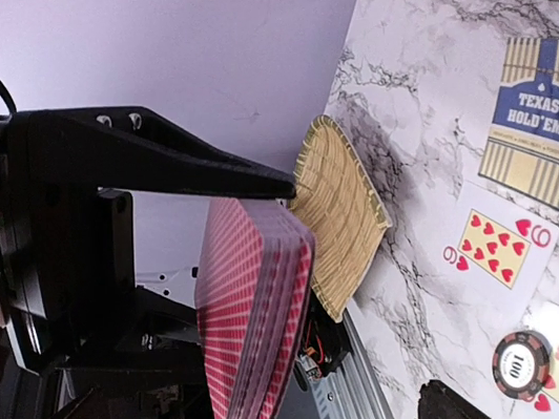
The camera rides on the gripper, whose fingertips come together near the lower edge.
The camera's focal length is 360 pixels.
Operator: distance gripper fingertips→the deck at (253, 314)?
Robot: approx. 37 mm
